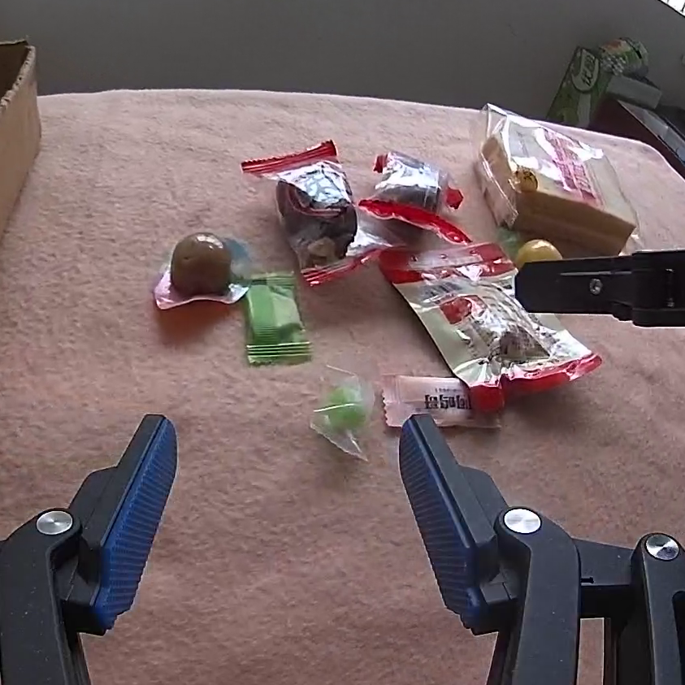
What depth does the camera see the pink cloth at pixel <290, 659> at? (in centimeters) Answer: Roughly 11.4 cm
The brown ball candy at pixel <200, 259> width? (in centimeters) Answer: Roughly 2.4 cm
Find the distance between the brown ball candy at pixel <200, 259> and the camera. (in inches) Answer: Roughly 7.8 in
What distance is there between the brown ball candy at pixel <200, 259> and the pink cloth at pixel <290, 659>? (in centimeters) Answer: Roughly 14.8 cm
